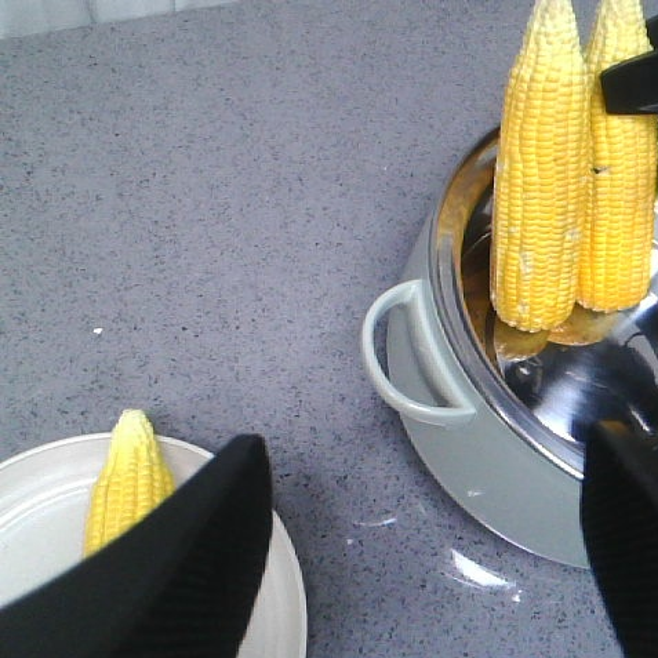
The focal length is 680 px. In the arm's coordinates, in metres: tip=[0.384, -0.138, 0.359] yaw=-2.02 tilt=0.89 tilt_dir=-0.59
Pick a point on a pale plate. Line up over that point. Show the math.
Pale plate: pixel (47, 482)
Spot straight below the gripper: (319, 607)
Error right in the image ≈ -0.144 m
Error up in the image ≈ 0.055 m
Image right, in the arm's axes = (cos(yaw), sin(yaw)) = (cos(-2.02), sin(-2.02)) = (-0.434, -0.901)
Image up, in the arm's axes = (-sin(yaw), cos(yaw)) = (0.901, -0.434)
Move = error right * image right + error up * image up = -0.144 * (-0.434, -0.901) + 0.055 * (0.901, -0.434) = (0.112, 0.106) m
Target = tip + move = (0.384, -0.138) + (0.112, 0.106) = (0.496, -0.032) m
Distance to move = sqrt(0.112^2 + 0.106^2) = 0.154 m
Lined up before the move (within 0.02 m)? 0.154 >= 0.02, so no
